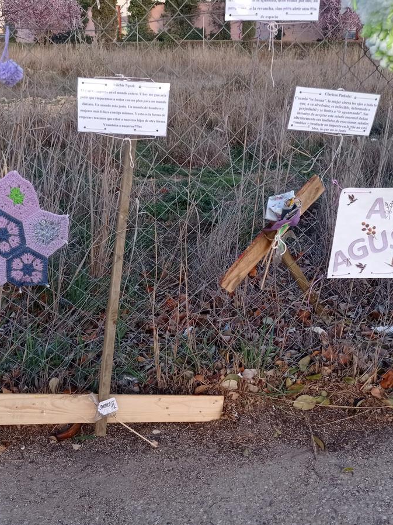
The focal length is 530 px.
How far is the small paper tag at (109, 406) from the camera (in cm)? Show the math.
Edges: (97, 407), (118, 407)
Actual size ≈ 9.4 cm
Apparent size = 118 − 97 = 21 px
Depth = focal length × actual size ÷ apparent size = 530 × 9.4 ÷ 21 = 237.2 cm
